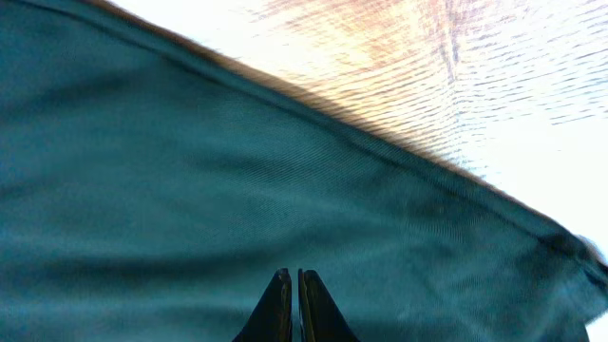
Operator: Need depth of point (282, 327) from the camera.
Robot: It's 6.0cm away.
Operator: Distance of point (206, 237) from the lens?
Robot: Point (206, 237) sits about 15.3cm away.
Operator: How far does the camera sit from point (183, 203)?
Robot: 14.6cm from the camera.
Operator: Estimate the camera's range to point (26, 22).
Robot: It's about 11.7cm away.
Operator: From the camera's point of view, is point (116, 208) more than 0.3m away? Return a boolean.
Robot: false
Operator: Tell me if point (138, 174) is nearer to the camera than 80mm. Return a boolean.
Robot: false
